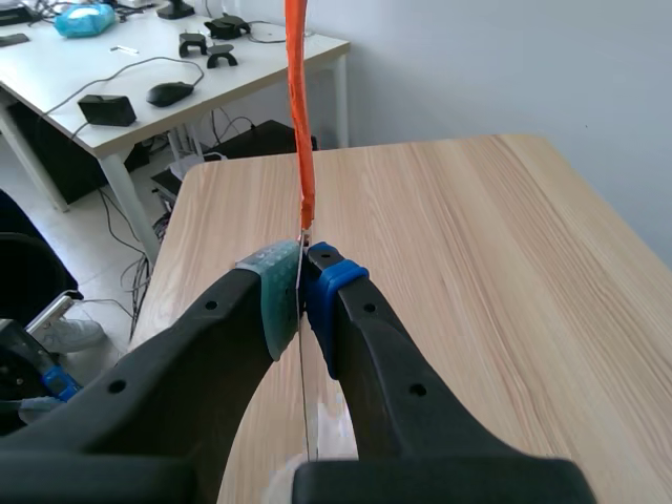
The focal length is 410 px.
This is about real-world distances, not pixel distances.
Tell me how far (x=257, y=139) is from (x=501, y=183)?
81.5 cm

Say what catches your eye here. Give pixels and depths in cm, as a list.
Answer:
- white office desk [264, 58]: 98.9 cm

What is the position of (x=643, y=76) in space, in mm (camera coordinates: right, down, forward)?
(503, -291, 679)

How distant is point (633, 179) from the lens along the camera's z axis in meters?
0.778

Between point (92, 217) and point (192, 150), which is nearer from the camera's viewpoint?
point (192, 150)

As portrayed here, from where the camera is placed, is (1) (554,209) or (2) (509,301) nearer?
(2) (509,301)

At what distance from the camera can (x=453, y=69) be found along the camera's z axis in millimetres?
904

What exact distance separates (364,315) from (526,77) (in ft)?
2.888

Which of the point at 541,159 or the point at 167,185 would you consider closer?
the point at 541,159

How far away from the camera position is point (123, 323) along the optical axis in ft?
4.401

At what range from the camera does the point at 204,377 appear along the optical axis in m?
0.078

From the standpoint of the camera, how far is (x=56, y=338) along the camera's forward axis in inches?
45.15

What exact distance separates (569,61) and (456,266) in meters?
0.527

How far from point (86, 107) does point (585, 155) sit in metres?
0.968

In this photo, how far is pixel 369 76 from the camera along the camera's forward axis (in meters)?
1.073

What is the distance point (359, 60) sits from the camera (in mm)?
1065

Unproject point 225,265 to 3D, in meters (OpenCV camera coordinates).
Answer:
(-0.144, 0.019, 0.505)

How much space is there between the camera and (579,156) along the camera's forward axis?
2.707ft
